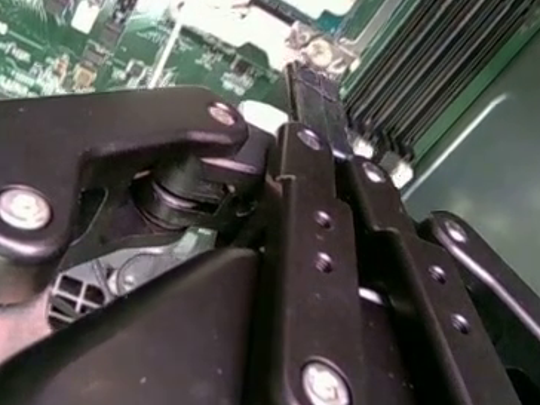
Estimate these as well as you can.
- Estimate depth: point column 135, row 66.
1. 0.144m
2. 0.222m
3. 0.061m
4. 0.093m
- 2.
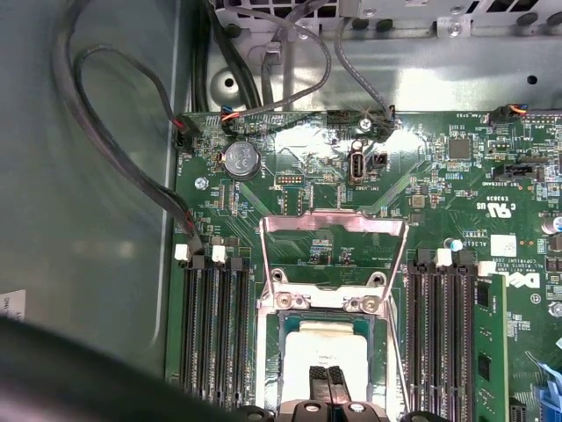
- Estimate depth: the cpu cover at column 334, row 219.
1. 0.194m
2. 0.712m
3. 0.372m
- 1.
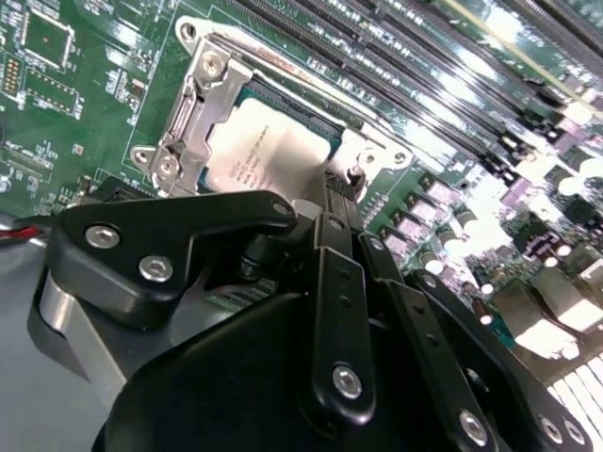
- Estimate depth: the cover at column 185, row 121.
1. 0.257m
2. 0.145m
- 2.
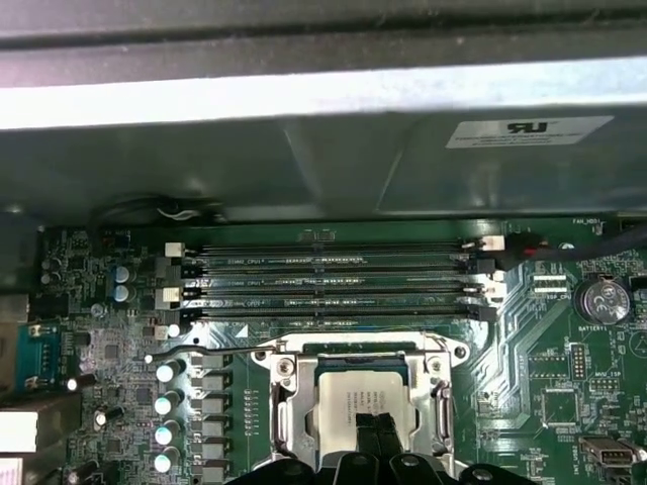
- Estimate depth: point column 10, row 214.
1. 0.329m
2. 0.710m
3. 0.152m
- 3.
